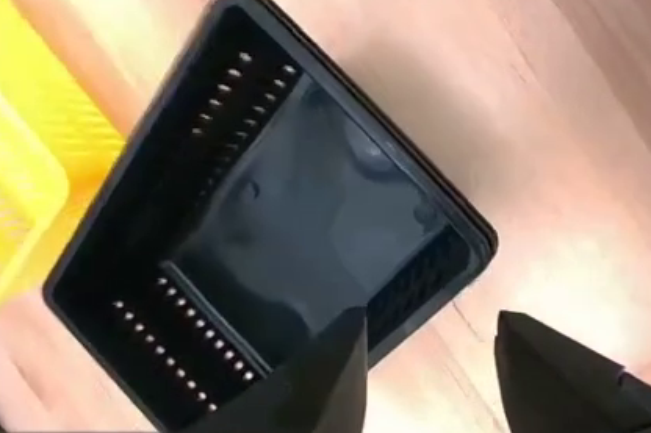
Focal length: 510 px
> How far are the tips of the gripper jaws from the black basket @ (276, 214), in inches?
5.9
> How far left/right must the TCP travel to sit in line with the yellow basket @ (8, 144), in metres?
0.229 to the left
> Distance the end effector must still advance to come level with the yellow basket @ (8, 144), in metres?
0.192
